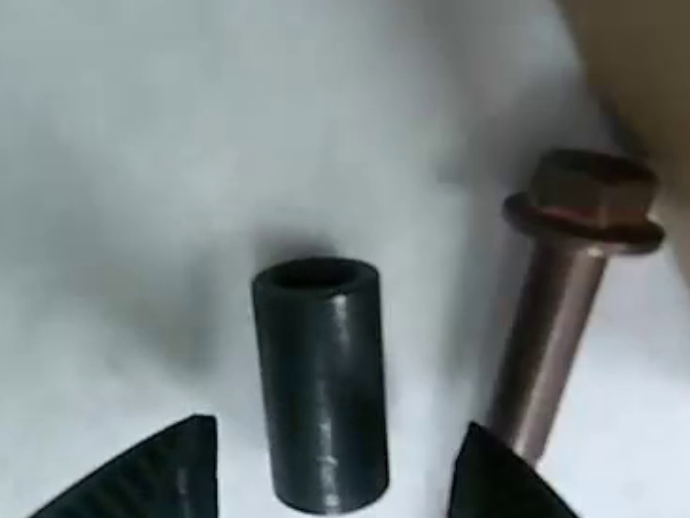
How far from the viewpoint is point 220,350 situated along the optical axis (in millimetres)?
131

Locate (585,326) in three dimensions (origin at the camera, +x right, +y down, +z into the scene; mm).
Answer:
(35, 10, 128)

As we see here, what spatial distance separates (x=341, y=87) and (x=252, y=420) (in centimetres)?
5.3

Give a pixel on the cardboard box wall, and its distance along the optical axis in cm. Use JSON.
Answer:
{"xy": [681, 101], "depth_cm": 10.7}

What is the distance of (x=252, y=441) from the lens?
0.445ft

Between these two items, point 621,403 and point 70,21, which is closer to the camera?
point 70,21

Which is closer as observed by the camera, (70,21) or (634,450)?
(70,21)

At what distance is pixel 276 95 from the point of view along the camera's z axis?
0.122 metres

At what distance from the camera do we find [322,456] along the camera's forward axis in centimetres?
12.2

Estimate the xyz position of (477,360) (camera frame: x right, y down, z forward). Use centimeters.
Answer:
(2.1, 1.6, 13.6)

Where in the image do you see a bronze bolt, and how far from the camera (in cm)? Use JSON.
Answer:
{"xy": [556, 326], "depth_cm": 12.5}

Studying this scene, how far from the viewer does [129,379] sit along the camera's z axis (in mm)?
130

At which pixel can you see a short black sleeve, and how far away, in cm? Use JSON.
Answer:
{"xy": [322, 380], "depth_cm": 11.6}

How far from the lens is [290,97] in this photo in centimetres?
12.2

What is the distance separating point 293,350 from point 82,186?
3.9 cm

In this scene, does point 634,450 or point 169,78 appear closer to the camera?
point 169,78

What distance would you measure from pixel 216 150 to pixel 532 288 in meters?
0.050

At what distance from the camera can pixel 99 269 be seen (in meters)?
0.125

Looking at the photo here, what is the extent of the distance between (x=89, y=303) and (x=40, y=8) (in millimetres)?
42

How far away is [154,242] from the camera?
125 mm
